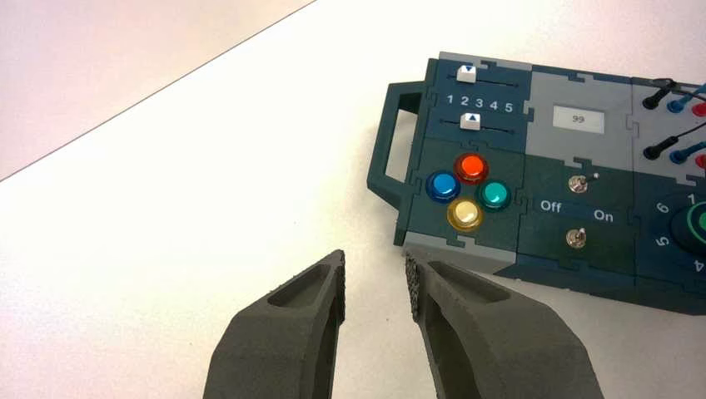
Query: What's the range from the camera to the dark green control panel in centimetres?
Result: Maybe 34.6 cm.
